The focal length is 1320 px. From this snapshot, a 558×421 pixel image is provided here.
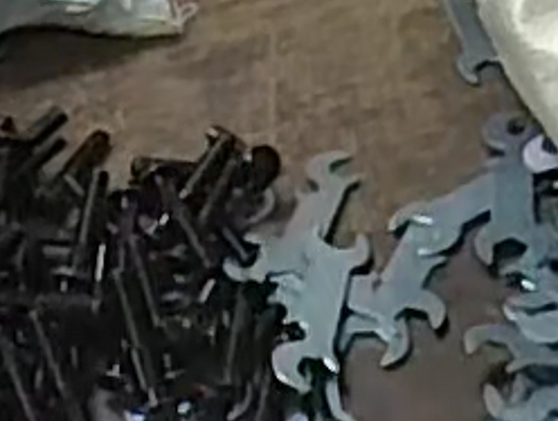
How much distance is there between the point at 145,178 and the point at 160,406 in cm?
10.8

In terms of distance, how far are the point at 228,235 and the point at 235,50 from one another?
5.94 inches

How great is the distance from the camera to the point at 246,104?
0.646 meters

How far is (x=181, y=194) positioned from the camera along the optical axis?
55.5 centimetres

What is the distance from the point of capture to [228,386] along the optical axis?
496 mm

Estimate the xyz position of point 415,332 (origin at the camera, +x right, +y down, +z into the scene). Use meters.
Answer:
(0.054, 0.048, 0.525)

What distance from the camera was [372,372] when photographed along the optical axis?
20.23 inches

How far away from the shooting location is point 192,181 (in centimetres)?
56.2

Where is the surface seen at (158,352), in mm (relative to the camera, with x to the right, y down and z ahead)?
(-46, 54, 501)

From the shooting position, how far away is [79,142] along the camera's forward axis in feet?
2.008

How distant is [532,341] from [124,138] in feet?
0.733

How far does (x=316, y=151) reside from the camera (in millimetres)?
611

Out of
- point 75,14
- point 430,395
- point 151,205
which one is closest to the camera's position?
point 430,395

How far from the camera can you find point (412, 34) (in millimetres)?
671

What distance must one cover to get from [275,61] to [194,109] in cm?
5.4

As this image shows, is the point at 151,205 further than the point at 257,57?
No

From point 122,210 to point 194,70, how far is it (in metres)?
0.135

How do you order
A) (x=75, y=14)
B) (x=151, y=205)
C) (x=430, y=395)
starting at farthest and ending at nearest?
(x=75, y=14)
(x=151, y=205)
(x=430, y=395)

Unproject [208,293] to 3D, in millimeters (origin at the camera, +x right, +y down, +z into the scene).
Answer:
(-29, 34, 535)

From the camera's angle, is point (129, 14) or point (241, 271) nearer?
point (241, 271)

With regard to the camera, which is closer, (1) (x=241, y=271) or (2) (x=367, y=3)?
(1) (x=241, y=271)

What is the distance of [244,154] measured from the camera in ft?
1.875

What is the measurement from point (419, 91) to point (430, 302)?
144mm
